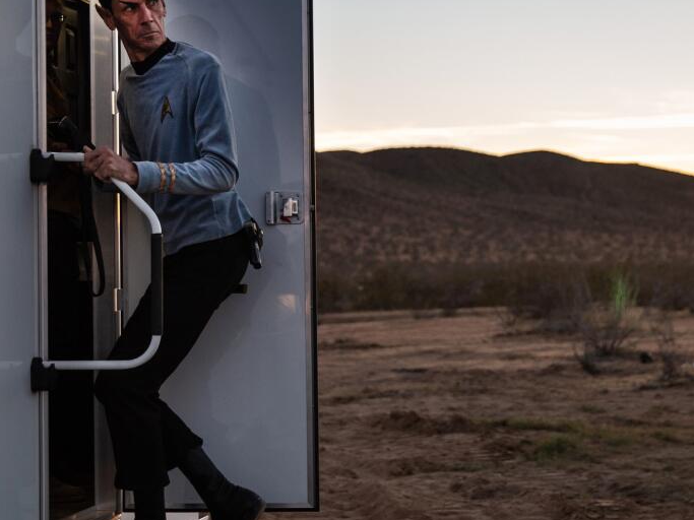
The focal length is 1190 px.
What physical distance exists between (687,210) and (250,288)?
243 feet

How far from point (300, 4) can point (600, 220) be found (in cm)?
6763

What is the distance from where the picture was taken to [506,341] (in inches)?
768

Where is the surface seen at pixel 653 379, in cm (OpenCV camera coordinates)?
(365, 142, 1400)

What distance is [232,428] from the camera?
164 inches

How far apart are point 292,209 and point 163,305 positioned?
2.44ft

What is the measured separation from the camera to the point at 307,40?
4.08 m

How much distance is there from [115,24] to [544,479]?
19.4 ft

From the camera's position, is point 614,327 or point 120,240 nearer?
point 120,240

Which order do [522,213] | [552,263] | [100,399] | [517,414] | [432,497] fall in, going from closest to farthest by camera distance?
[100,399], [432,497], [517,414], [552,263], [522,213]

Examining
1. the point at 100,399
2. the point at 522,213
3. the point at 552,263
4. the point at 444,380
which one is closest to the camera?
the point at 100,399

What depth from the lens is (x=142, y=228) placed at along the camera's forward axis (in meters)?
4.13

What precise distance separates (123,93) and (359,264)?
44.3 meters

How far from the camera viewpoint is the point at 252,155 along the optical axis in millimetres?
4166

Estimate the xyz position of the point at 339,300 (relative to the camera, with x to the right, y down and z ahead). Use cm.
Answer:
(-17, 101, 3011)

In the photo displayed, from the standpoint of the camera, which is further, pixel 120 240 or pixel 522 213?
pixel 522 213

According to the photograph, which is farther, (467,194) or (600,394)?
(467,194)

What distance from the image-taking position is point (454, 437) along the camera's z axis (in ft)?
34.7

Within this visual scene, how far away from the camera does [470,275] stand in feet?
127

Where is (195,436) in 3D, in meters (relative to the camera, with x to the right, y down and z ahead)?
(-0.49, 0.57, 3.92)

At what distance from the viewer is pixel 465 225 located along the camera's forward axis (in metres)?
62.9

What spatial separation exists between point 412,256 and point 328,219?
825 cm

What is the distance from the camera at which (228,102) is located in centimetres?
381
